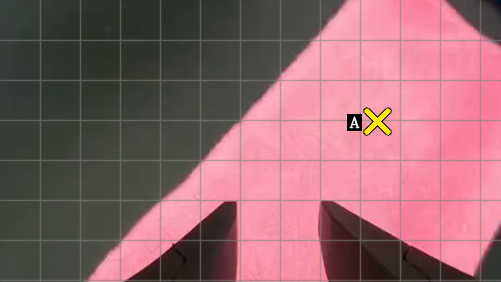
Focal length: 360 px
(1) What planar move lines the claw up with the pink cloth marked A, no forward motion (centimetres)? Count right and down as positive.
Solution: [6, -1]
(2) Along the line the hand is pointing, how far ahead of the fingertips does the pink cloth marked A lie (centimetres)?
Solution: 10
